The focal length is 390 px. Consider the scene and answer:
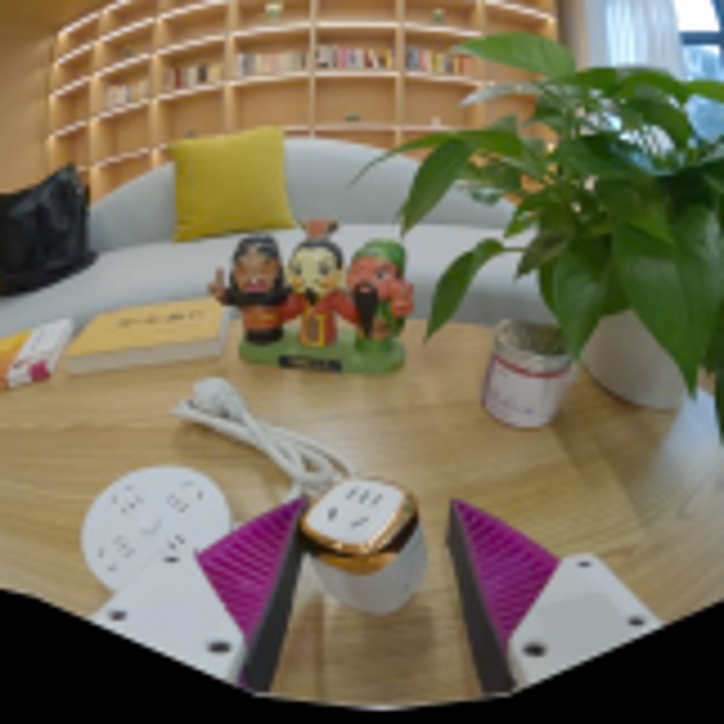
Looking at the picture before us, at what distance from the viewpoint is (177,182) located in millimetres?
1104

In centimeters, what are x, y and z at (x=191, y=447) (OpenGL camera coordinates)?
(-13.7, -6.9, -29.0)

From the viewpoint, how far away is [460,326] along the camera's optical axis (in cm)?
47.2

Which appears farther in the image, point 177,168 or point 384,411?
point 177,168

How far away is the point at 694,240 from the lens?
0.463 feet

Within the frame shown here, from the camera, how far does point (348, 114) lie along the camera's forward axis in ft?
7.490

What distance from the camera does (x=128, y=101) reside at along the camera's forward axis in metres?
1.980

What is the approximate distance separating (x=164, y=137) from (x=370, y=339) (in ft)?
9.030

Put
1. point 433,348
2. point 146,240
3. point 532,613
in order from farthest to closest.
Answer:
point 146,240, point 433,348, point 532,613

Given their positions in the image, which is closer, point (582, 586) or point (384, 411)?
point (582, 586)

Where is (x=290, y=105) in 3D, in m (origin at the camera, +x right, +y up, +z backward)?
(-0.511, 1.726, -2.221)

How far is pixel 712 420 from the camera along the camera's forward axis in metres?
0.285

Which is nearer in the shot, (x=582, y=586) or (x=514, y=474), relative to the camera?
(x=582, y=586)

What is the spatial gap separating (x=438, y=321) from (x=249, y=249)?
0.198 meters

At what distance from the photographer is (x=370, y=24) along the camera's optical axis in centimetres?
180.2

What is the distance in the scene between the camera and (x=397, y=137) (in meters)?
2.314

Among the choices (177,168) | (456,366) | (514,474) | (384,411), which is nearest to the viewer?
(514,474)

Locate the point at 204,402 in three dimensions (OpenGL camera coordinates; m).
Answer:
(-0.124, -0.032, -0.291)

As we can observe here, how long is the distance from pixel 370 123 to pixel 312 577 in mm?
2651

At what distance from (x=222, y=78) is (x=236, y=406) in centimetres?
276.8

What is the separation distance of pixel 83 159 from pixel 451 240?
2965mm

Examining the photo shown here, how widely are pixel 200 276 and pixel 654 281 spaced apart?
0.834 meters

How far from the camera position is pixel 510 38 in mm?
173
